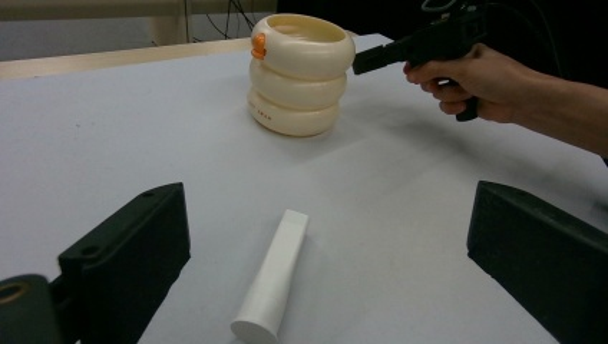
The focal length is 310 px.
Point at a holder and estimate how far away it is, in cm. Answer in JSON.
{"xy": [300, 70], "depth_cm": 28.0}
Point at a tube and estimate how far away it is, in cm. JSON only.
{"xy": [277, 275], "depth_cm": 19.2}
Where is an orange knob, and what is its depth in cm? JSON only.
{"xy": [258, 46], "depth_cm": 28.2}
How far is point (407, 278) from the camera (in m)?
0.230
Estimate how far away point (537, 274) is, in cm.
7.1
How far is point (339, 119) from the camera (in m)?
0.382
